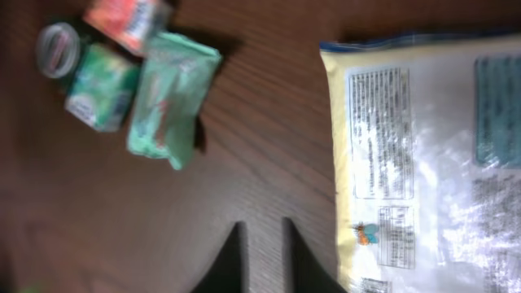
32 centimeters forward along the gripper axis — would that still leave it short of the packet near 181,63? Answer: no
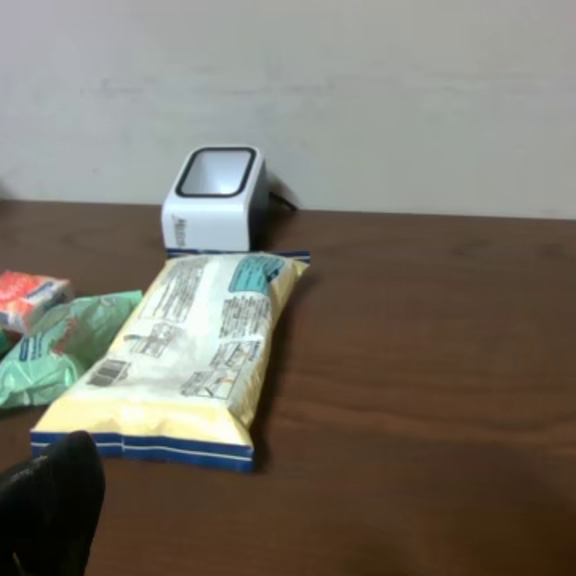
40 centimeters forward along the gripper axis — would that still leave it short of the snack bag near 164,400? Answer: no
